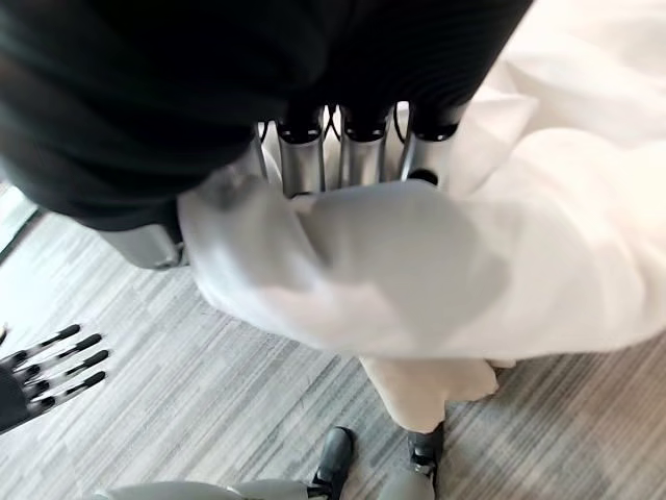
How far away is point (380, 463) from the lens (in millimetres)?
653

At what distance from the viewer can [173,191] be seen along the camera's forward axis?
2.80 inches

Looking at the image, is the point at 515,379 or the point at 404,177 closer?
the point at 404,177

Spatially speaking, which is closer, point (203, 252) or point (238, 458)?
point (203, 252)

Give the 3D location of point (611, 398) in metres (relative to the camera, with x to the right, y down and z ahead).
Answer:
(0.498, 0.225, 0.554)

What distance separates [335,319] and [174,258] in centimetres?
5.9

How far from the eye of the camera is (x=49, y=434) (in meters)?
1.020

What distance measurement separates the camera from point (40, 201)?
66 mm

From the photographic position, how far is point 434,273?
12.2 cm

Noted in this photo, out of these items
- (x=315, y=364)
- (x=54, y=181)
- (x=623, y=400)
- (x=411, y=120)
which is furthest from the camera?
(x=315, y=364)

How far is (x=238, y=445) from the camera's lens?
774mm

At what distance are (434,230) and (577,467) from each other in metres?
0.671

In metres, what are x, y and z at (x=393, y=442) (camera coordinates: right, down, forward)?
(0.152, 0.351, 0.656)

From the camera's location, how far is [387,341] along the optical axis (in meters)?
0.125

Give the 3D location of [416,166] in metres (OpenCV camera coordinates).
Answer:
(0.034, -0.034, 0.112)

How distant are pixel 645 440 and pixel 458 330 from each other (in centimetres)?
67.1

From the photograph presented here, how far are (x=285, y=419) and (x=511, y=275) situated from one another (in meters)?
0.728

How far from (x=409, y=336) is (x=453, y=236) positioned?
0.136 feet

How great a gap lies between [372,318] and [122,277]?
1.209 m

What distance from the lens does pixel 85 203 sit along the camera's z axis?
0.220ft

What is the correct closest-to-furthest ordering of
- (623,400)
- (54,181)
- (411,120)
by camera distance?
1. (54,181)
2. (411,120)
3. (623,400)

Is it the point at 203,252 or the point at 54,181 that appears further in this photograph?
the point at 203,252

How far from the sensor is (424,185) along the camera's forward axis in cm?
11.5
